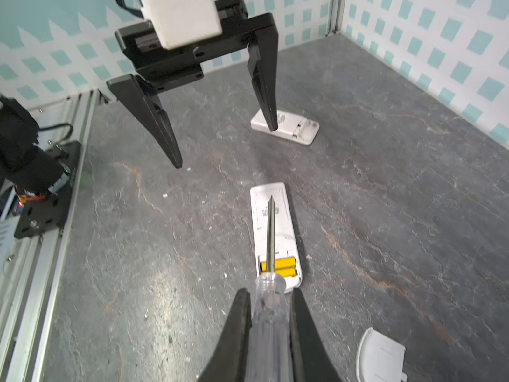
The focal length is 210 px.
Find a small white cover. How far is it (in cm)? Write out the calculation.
Location: (380, 357)
Edges: (356, 354), (404, 354)
Apparent size = 404 - 356 = 48 px
Real size ≈ 4.9 cm
Distance from the camera = focal length · real size / apparent size = 210 · 4.9 / 48 = 21.4 cm
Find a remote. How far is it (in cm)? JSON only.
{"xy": [284, 224], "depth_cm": 29.6}
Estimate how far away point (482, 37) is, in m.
0.369
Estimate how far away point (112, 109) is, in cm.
52.8
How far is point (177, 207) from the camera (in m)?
0.349
